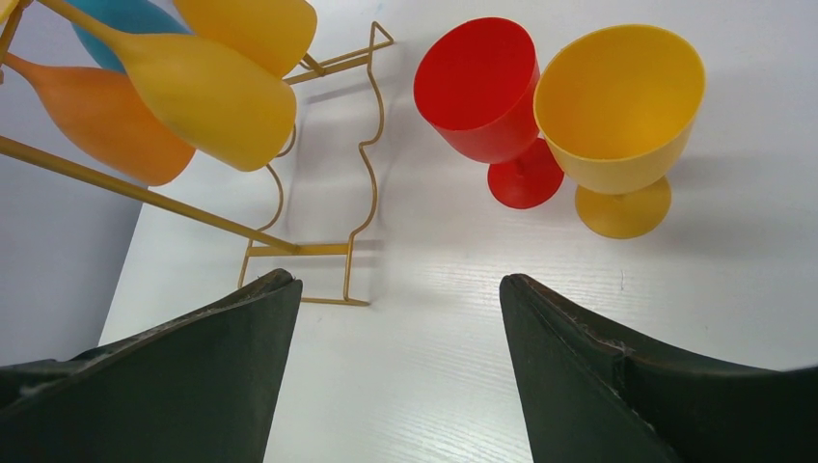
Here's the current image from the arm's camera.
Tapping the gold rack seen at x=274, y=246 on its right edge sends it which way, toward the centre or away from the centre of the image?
Away from the centre.
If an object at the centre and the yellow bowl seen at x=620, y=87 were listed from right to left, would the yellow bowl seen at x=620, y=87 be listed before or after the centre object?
Before.
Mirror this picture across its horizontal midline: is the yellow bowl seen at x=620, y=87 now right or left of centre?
Right.
